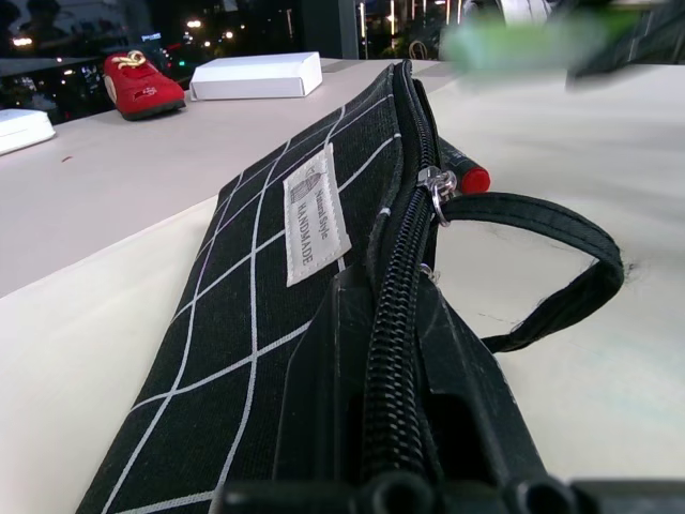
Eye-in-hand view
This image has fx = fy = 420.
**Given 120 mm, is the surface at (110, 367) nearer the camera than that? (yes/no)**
No.

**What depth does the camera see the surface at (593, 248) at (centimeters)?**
The camera sees the surface at (593, 248) at a depth of 9.0 cm.

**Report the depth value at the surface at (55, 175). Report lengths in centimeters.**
The range from the camera to the surface at (55, 175) is 41.8 cm.

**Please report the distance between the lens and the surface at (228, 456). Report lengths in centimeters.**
Looking through the camera, the surface at (228, 456) is about 10.6 cm away.

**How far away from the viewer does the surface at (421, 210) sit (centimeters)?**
In this image, the depth of the surface at (421, 210) is roughly 9.1 cm.

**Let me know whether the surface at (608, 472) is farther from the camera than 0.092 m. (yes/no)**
Yes.

